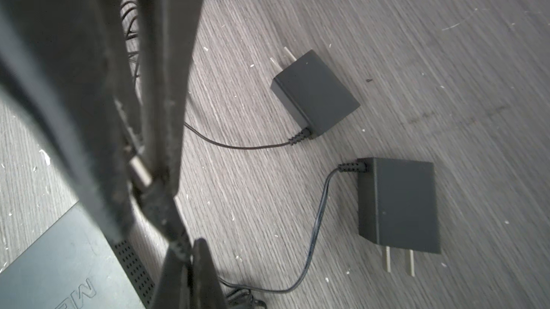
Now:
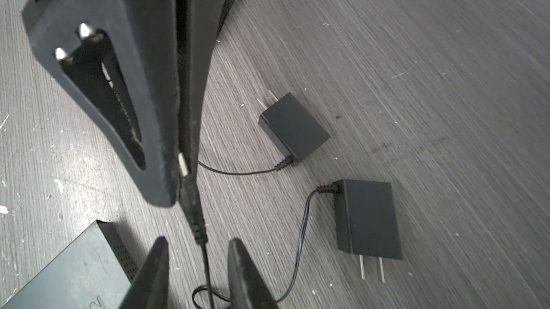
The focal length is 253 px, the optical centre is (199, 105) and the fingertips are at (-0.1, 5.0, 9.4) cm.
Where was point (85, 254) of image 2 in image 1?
[72, 234]
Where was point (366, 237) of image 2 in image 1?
[395, 225]
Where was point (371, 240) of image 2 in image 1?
[401, 229]
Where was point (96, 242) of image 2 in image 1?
[83, 221]
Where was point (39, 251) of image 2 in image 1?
[28, 225]
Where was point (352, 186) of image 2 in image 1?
[383, 166]
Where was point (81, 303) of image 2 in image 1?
[70, 285]
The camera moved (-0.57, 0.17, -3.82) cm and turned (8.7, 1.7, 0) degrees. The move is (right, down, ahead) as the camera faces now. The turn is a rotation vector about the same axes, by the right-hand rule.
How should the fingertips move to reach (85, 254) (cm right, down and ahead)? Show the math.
Match in image 1: (72, 234)
Lens distortion: small
Corrected for the turn = (72, 234) rotated by (-8.7, -1.7, 0) degrees = (49, 290)
Parallax in x = 49 - 85 = -36 px
Pixels from centre = 49 - 199 = -150 px
Depth = (focal length * move right - pixels from centre * move ahead) / parallax = (253 * (-0.57) - (-150) * (-3.82)) / (-36) = (-144.21 - 573) / (-36) = -717.21 / (-36) = 19.9 cm
Right of the camera: about -8.9 cm
Down from the camera: about 11.0 cm
Offset = (right, down, depth) - fingertips = (-8.9, 11.0, 19.9) - (-0.1, 5.0, 9.4) = (-8.8, 6.0, 10.5) cm
If I closed now, would that point be between the fingertips? no
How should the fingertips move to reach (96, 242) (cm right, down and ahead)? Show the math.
Match in image 1: (83, 221)
Lens distortion: small
Corrected for the turn = (83, 221) rotated by (-8.7, -1.7, 0) degrees = (63, 274)
Parallax in x = 63 - 96 = -33 px
Pixels from centre = 63 - 199 = -136 px
Depth = (focal length * move right - pixels from centre * move ahead) / parallax = (253 * (-0.57) - (-136) * (-3.82)) / (-33) = (-144.21 - 519.52) / (-33) = -663.73 / (-33) = 20.1 cm
Right of the camera: about -8.1 cm
Down from the camera: about 10.2 cm
Offset = (right, down, depth) - fingertips = (-8.1, 10.2, 20.1) - (-0.1, 5.0, 9.4) = (-8.0, 5.2, 10.7) cm
If I closed now, would that point be between the fingertips? no
